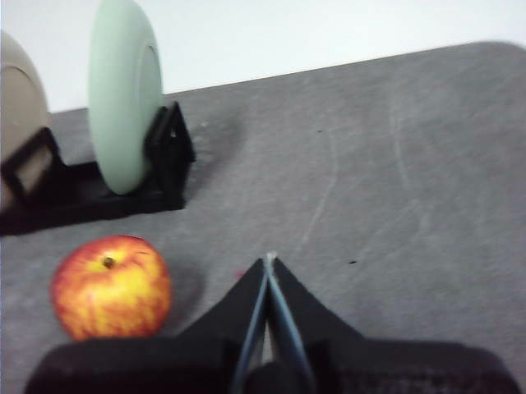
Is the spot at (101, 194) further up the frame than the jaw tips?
yes
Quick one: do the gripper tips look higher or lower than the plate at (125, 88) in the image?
lower
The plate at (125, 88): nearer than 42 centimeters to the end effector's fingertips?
yes
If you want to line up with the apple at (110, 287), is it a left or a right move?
left
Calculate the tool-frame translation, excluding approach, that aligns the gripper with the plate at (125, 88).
12.1 centimeters left / 4.4 centimeters up
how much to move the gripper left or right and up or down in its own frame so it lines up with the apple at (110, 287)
9.5 centimeters left / 6.0 centimeters down
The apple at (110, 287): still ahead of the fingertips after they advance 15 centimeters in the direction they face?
no
